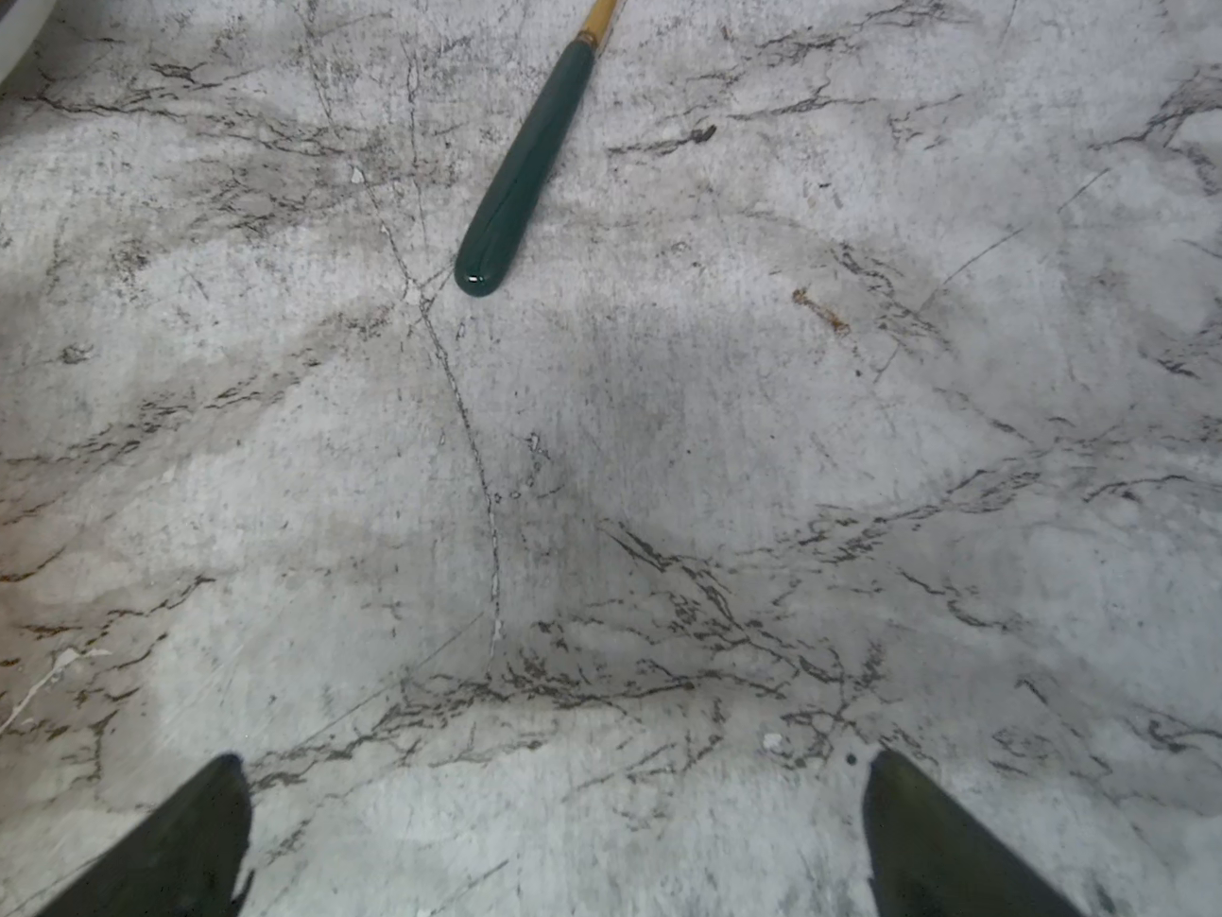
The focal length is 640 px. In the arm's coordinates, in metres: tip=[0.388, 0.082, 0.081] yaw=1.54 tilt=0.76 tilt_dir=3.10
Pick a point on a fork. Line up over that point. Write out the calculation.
Fork: at (527, 169)
Where the gripper would land: (560, 735)
Error right in the image ≈ -0.011 m
Error up in the image ≈ 0.147 m
Image right, in the arm's axes = (cos(yaw), sin(yaw)) = (cos(1.54), sin(1.54)) = (0.031, 1.000)
Image up, in the arm's axes = (-sin(yaw), cos(yaw)) = (-1.000, 0.031)
Move = error right * image right + error up * image up = -0.011 * (0.031, 1.000) + 0.147 * (-1.000, 0.031) = (-0.147, -0.006) m
Target = tip + move = (0.388, 0.082) + (-0.147, -0.006) = (0.241, 0.076) m
Length of the move = sqrt((-0.147)^2 + (-0.006)^2) = 0.147 m
Lined up before moving (within 0.02 m)? 0.147 >= 0.02, so no
